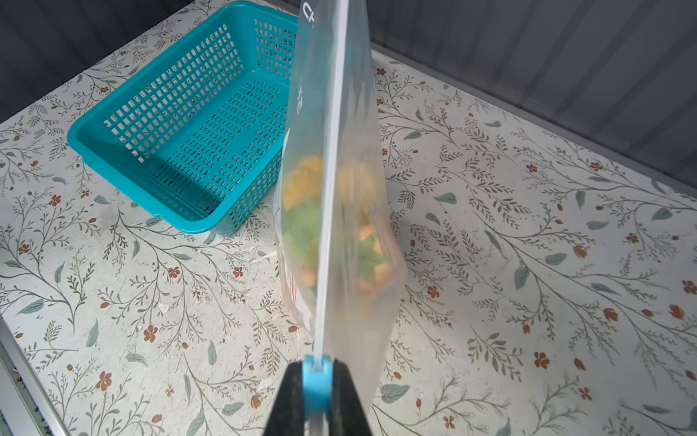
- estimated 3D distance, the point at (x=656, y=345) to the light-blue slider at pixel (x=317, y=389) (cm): 46.3
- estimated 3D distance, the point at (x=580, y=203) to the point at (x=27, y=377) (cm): 74.5
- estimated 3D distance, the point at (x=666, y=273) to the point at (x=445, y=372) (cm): 30.6
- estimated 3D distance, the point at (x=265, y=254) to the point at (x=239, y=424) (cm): 18.2
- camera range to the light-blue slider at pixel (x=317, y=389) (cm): 8.1
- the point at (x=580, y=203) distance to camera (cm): 45.3
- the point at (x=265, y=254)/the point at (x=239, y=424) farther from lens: point at (x=265, y=254)
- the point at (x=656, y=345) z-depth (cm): 37.3
